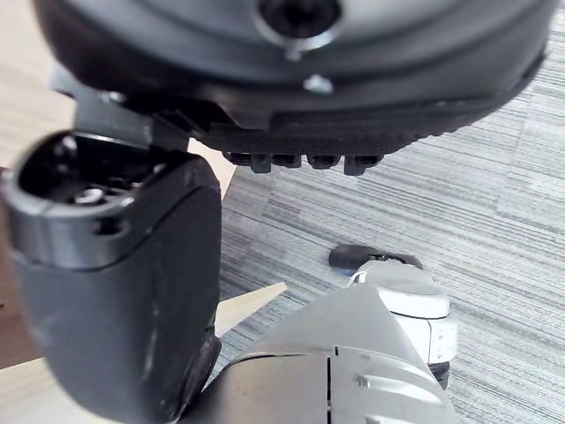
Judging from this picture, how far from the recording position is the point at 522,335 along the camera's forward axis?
52.4 cm

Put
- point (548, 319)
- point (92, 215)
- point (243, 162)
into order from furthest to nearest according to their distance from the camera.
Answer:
point (548, 319) > point (243, 162) > point (92, 215)

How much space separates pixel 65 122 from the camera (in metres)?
0.359

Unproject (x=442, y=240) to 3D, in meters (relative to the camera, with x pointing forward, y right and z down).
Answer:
(0.587, 0.343, 0.053)

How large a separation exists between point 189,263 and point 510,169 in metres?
0.727

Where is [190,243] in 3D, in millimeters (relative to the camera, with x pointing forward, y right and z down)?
(70, -25, 7)

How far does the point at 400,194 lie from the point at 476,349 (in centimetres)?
35.3

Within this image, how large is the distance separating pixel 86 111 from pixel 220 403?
83 mm

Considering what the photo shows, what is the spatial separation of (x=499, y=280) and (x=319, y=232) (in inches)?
15.23

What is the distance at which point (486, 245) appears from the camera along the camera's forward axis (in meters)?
0.563

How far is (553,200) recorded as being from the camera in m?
0.544

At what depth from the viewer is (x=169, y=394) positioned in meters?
0.070

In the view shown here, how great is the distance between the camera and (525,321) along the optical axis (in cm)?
52.6

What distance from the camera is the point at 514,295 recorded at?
537mm

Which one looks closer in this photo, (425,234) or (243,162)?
(243,162)

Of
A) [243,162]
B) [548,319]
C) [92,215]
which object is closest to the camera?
[92,215]

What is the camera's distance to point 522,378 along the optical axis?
513 millimetres

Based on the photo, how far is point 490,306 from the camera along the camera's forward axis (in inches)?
21.47

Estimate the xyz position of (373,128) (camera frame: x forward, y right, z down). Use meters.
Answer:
(0.063, 0.021, -0.021)

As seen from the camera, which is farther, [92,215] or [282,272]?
[282,272]

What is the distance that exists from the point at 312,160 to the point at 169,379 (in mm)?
77

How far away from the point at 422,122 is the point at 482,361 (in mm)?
677

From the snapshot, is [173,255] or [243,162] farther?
[243,162]
